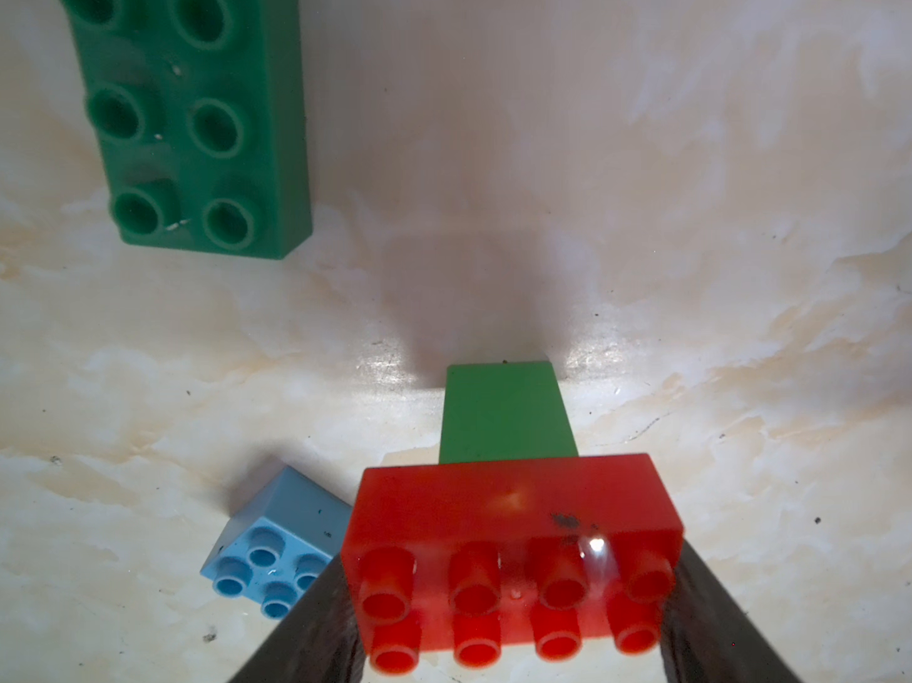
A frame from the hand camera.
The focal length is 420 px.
- When a scanner sweeps this picture from top to bottom, does it reach the long green brick located at x=191, y=112 later than the light blue brick located at x=273, y=543?
(A) yes
(B) no
- B
- Would a robot that believes the small green brick located at x=507, y=412 is further right than the long green brick located at x=191, y=112 in this view be mistaken?
(A) no
(B) yes
- A
- Which of the red brick located at x=512, y=508 or the small green brick located at x=507, y=412 could the wrist camera touch with a longer straight move?
(A) the red brick
(B) the small green brick
- B
- If the wrist camera were remounted upside down, on which side of the light blue brick located at x=273, y=543 would the gripper show up in its photos, left or right?
(A) left
(B) right
- A
- Stitching this image onto the left end of a panorama, would the long green brick located at x=191, y=112 sit nearer the stitch line than the far edge?
(A) no
(B) yes
- A
- Which would a vertical shutter slit moving right-to-left across the frame expose last, the light blue brick located at x=273, y=543 or the red brick located at x=512, y=508?
(A) the light blue brick
(B) the red brick
- A
